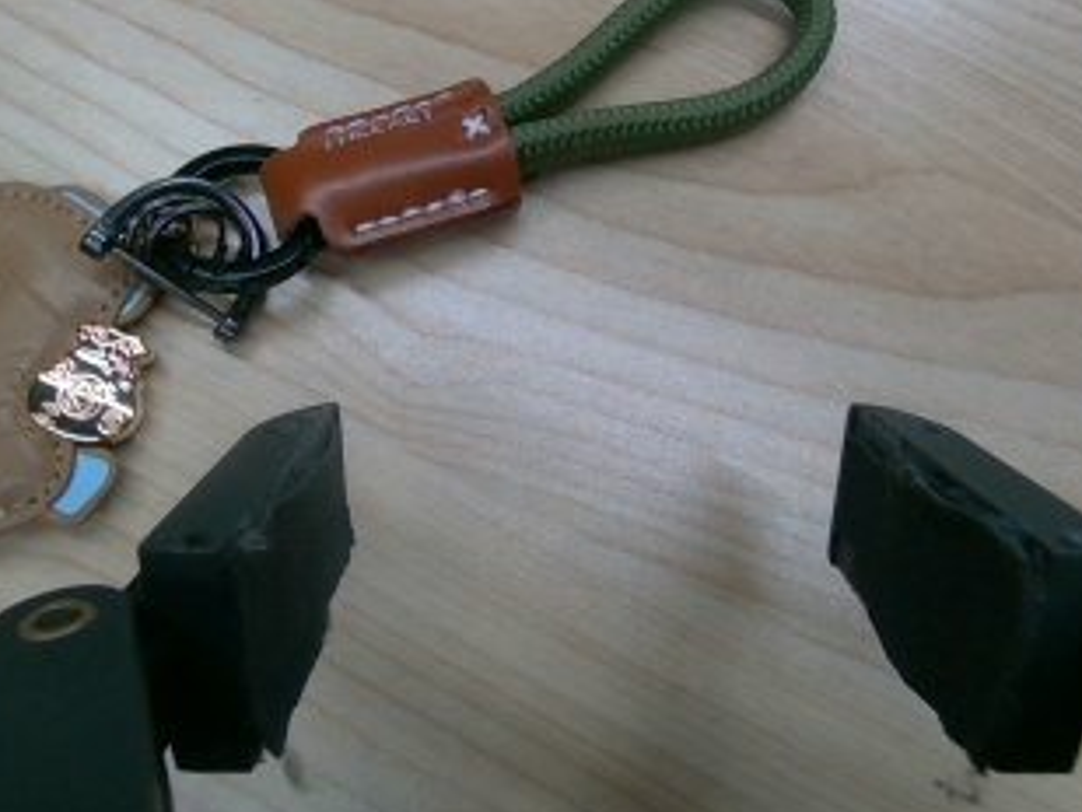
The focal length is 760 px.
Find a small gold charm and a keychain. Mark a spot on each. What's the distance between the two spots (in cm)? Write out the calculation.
Small gold charm: pixel (85, 390), depth ~ 11.6 cm
Keychain: pixel (19, 362), depth ~ 11.5 cm
Gap in the image plane ~ 1.1 cm
Depth gap = 11.6 - 11.5 = 0.1 cm
Distance = sqrt(gap in the image plane**2 + depth gap**2) = sqrt(1.1**2 + 0.1**2) = 1.1 cm
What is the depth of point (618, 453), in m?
0.12
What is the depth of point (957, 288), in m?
0.13
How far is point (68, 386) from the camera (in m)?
0.12
